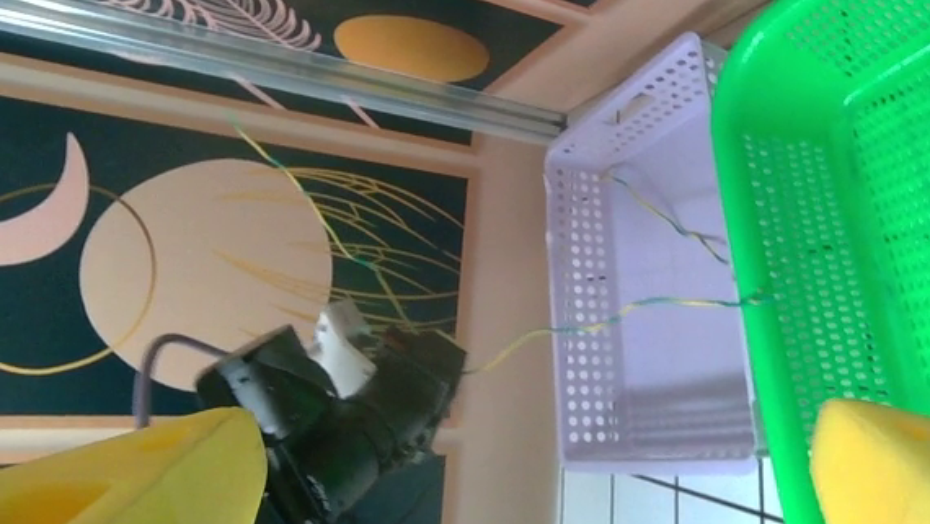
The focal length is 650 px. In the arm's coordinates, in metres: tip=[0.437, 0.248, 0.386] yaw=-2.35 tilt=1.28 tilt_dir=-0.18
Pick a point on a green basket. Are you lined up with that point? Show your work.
Green basket: at (878, 115)
Where the gripper would land if it went straight down: right of the picture
Error right in the picture: about -0.136 m
Error up in the picture: about 0.239 m
Picture right, in the arm's axes = (cos(yaw), sin(yaw)) = (cos(-2.35), sin(-2.35)) = (-0.703, -0.711)
Picture up, in the arm's axes = (-sin(yaw), cos(yaw)) = (0.711, -0.703)
Move = error right * picture right + error up * picture up = -0.136 * (-0.703, -0.711) + 0.239 * (0.711, -0.703) = (0.266, -0.071) m
Target = tip + move = (0.437, 0.248) + (0.266, -0.071) = (0.703, 0.177) m
Distance to move = sqrt(0.266^2 + (-0.071)^2) = 0.275 m
Lined up (within 0.02 m)? 0.275 >= 0.02, so no
